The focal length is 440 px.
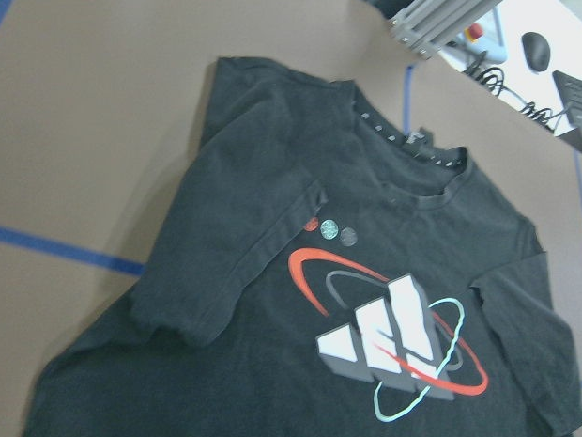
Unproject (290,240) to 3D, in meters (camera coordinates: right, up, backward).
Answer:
(0.000, -0.019, -0.385)

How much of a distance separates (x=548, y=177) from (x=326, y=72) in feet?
1.393

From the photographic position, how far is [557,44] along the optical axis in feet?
3.716

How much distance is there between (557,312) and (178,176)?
1.716 ft

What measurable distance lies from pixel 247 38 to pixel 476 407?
1.436 feet

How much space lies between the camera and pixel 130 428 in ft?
0.909

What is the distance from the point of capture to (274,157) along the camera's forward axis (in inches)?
15.10

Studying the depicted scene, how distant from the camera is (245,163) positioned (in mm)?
357

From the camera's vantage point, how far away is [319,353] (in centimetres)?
36.7

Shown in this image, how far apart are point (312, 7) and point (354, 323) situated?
0.350 m

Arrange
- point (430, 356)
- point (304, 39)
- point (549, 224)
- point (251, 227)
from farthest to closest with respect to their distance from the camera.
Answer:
point (549, 224) > point (304, 39) > point (430, 356) > point (251, 227)

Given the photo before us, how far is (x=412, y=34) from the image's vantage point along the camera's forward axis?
54.3 cm

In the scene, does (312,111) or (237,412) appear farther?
(312,111)

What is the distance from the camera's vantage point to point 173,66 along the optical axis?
0.376m

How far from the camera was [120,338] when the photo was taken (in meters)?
0.282

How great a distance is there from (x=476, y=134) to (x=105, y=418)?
550 mm

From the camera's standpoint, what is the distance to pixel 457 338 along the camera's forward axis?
0.460 meters

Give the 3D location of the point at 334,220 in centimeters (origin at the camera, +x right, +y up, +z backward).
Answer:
(4.2, -0.2, -41.8)

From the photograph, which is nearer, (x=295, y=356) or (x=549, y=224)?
(x=295, y=356)

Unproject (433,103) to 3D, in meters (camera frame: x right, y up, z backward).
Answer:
(0.184, 0.149, -0.567)

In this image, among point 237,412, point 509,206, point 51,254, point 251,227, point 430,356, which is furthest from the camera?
point 509,206

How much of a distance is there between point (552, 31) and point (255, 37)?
1058 millimetres

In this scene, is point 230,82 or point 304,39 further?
point 304,39
